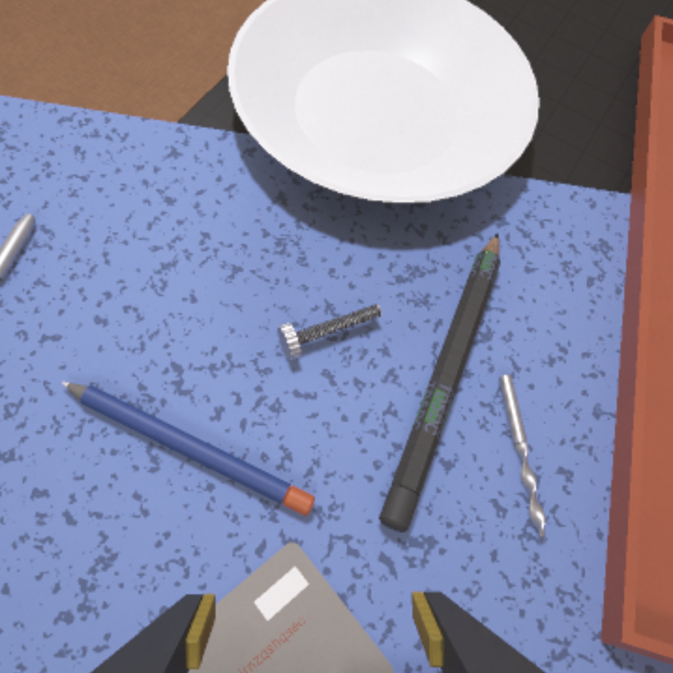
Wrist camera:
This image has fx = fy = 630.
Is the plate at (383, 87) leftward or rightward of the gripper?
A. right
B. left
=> A. right
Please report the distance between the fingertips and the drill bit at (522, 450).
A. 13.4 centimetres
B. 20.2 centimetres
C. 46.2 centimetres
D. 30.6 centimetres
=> A. 13.4 centimetres
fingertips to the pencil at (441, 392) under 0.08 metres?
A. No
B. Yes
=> A. No
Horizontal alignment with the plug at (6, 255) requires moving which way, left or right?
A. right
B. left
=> B. left
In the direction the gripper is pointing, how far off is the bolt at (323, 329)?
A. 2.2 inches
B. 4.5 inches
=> B. 4.5 inches
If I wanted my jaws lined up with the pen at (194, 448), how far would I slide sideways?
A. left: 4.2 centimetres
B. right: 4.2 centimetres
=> A. left: 4.2 centimetres
